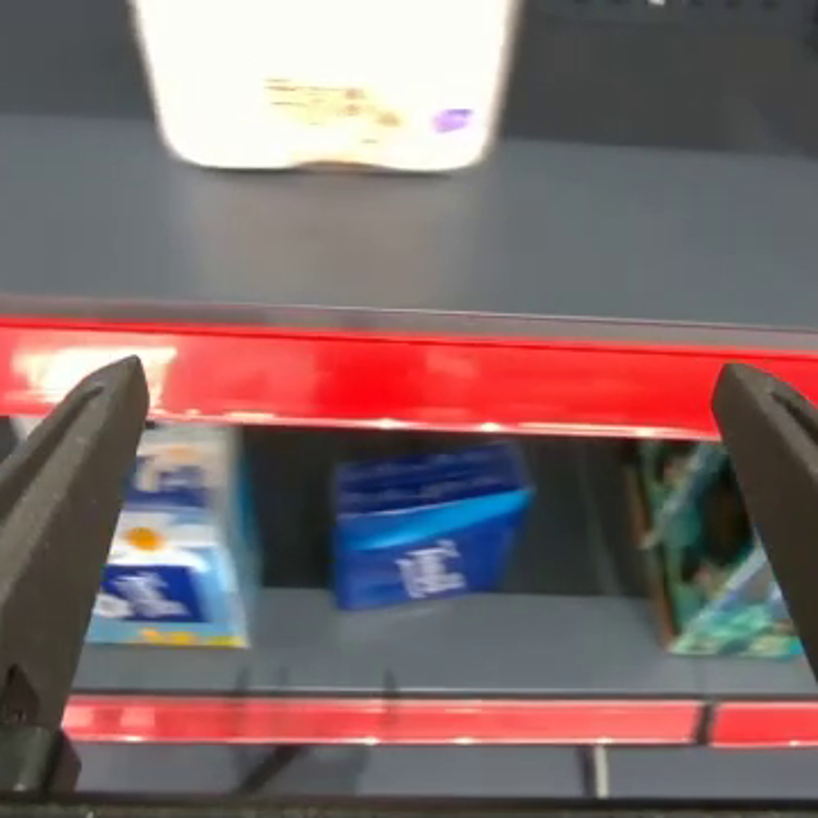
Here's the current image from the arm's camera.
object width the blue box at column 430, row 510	14 centimetres
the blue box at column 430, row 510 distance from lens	53 centimetres
